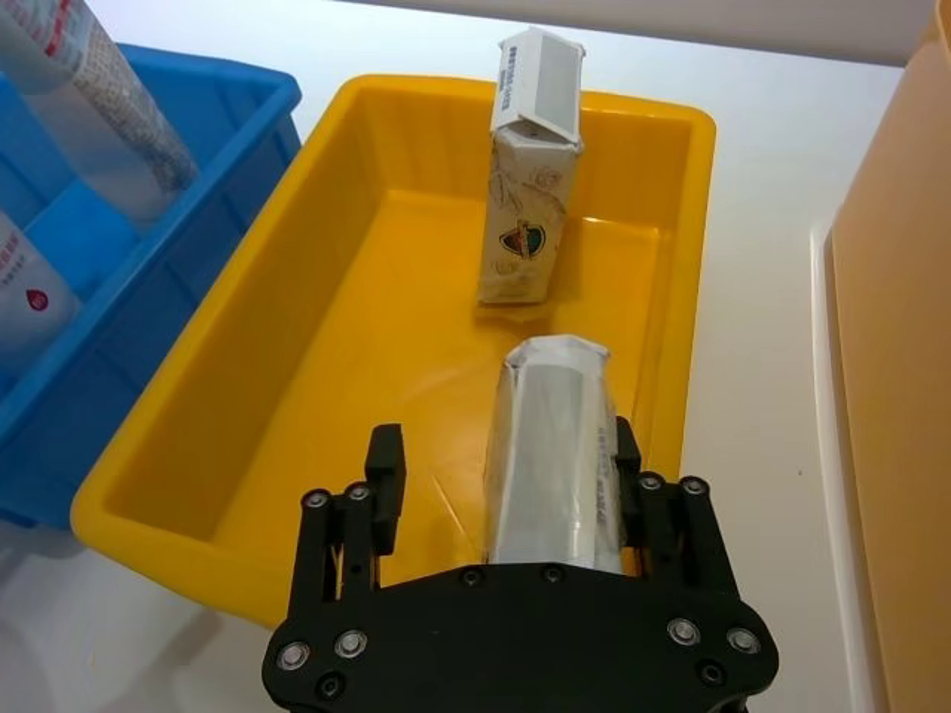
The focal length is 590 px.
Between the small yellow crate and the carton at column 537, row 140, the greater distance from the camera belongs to the small yellow crate.
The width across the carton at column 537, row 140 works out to 1.2 in.
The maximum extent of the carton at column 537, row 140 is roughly 4.5 in.
